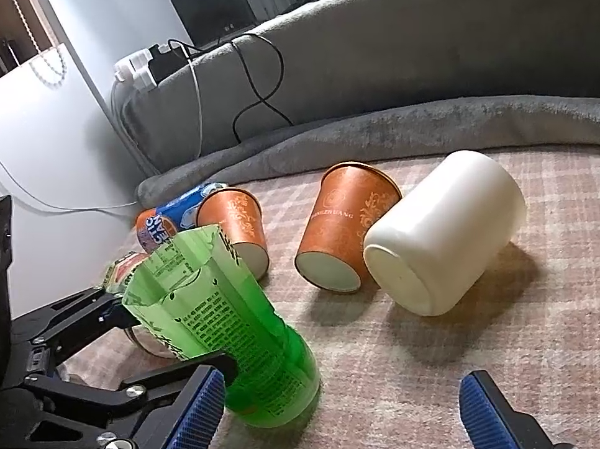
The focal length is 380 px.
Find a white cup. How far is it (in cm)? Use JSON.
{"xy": [430, 247], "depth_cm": 20.4}
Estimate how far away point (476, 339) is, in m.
0.216
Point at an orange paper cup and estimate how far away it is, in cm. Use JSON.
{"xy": [230, 208], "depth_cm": 34.8}
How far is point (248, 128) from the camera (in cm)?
52.0
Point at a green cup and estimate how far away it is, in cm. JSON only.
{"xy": [196, 294], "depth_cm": 16.2}
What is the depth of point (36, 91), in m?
0.460
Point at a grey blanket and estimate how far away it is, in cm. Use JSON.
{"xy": [507, 121], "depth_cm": 33.2}
